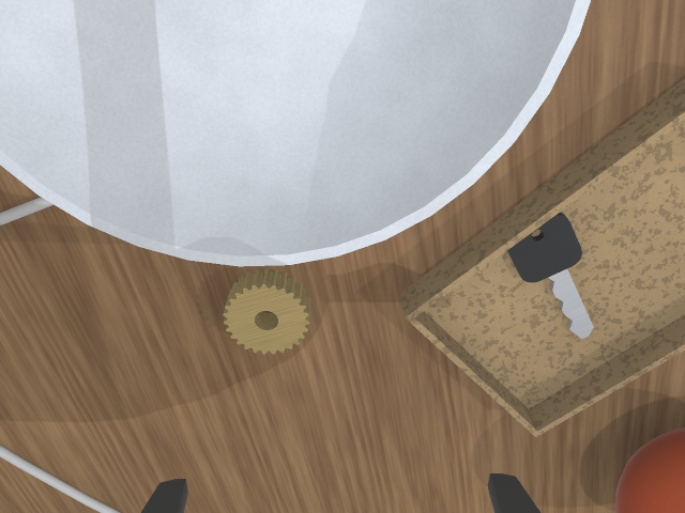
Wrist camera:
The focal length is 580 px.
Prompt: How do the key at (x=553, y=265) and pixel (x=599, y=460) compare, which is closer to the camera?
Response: The key at (x=553, y=265).

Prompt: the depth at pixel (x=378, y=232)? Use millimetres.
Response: Approximately 139 millimetres.

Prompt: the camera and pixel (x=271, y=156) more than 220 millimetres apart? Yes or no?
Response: No.

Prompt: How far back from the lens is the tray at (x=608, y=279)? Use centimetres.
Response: Approximately 19.0 centimetres.

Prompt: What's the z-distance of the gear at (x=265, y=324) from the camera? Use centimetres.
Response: Approximately 19.3 centimetres.

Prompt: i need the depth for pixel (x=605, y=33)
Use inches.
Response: Approximately 6.1 inches.

